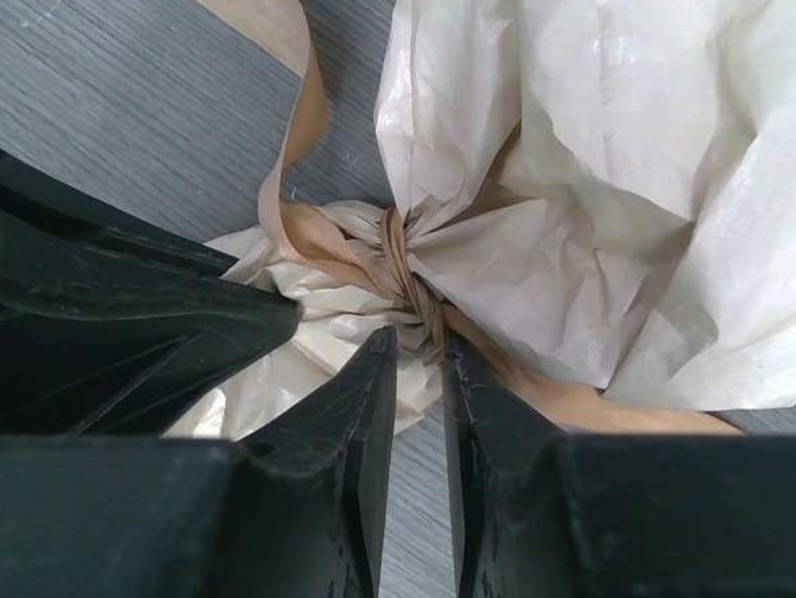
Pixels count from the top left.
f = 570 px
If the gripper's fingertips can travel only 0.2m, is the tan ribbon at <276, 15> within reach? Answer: Yes.
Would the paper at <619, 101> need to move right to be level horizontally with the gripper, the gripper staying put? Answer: No.
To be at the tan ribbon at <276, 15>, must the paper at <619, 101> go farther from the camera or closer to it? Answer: Farther.
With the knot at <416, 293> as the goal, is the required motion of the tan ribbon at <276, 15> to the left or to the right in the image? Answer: Right.
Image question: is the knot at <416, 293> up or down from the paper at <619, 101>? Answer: Down.
